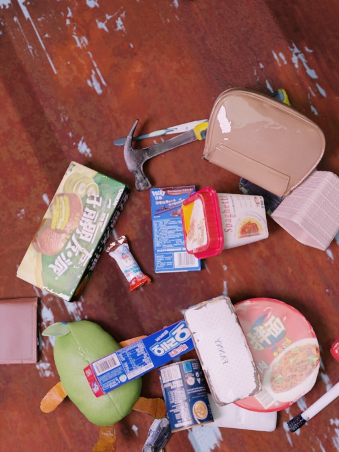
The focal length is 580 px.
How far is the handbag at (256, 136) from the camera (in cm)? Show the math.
Opposite edges: (210, 113), (317, 165)
Real size: about 20.6 cm
Apparent size = sqrt((317 - 210)^2 + (165 - 113)^2) = 119 px
Distance = focal length * real size / apparent size = 580 * 20.6 / 119 = 100.4 cm
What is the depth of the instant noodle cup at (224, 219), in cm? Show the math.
Opposite edges: (182, 225), (266, 225)
Real size: about 14.8 cm
Apparent size = 266 - 182 = 84 px
Distance = focal length * real size / apparent size = 580 * 14.8 / 84 = 102.2 cm
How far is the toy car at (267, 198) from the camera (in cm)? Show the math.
Opposite edges: (238, 183), (279, 204)
Real size: about 8.4 cm
Apparent size = sqrt((279 - 238)^2 + (204 - 183)^2) = 46 px
Distance = focal length * real size / apparent size = 580 * 8.4 / 46 = 105.9 cm
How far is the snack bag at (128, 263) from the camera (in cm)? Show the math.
Opposite edges: (114, 241), (140, 286)
Real size: about 9.7 cm
Apparent size = sqrt((140 - 114)^2 + (286 - 241)^2) = 52 px
Distance = focal length * real size / apparent size = 580 * 9.7 / 52 = 108.2 cm
